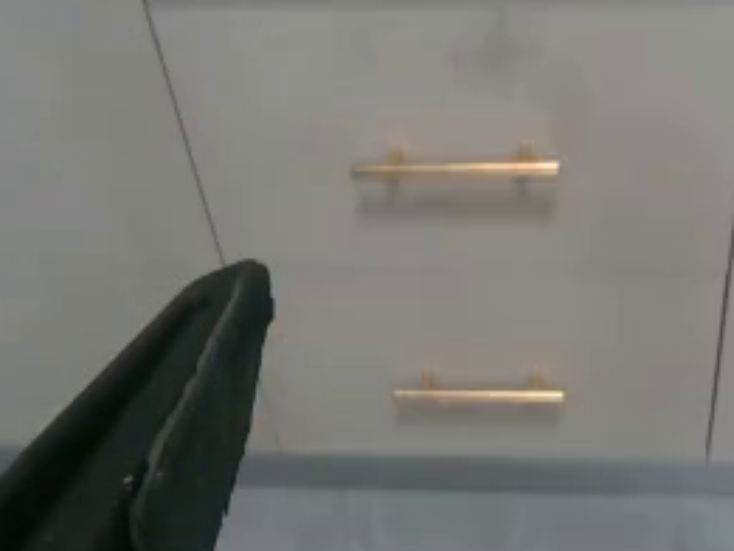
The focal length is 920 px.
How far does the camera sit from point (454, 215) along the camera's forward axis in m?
0.730

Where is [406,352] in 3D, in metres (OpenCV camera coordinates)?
(0.037, 0.069, 0.830)

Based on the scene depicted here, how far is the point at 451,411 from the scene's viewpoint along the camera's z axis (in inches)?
34.22

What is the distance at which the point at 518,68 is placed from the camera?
25.43 inches

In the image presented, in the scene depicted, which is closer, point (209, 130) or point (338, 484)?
point (209, 130)

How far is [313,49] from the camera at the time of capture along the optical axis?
666mm

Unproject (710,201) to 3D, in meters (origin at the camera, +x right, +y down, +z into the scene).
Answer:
(0.265, -0.059, 0.684)

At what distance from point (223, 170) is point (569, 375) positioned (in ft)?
1.127

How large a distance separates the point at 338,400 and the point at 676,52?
1.475 ft

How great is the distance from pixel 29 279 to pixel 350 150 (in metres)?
0.318

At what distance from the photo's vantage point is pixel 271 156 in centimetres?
72.6

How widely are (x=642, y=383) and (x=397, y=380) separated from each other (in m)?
0.225

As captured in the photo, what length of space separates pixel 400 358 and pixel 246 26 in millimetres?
318

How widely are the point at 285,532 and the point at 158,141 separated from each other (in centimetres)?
44.2

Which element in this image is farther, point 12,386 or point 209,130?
point 12,386

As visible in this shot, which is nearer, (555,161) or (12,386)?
(555,161)

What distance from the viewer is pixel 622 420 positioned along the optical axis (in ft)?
2.775

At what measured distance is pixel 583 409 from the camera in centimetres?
84.5

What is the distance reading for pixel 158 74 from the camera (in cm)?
70.1

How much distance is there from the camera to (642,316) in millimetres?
763

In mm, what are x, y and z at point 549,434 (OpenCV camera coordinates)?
(176, 154, 873)
